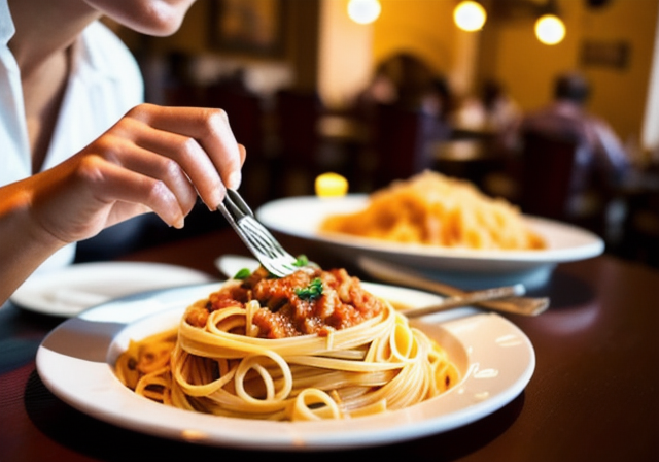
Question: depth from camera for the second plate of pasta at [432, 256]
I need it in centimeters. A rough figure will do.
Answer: 87 cm

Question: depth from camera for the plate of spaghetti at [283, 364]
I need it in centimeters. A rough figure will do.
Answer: 60 cm

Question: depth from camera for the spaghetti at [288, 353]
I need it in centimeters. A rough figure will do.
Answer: 60 cm

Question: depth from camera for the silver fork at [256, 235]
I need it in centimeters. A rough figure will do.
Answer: 64 cm

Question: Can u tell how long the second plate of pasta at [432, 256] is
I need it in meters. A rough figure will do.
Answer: 0.30 m

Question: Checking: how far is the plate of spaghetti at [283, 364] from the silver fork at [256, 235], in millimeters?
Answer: 89 mm

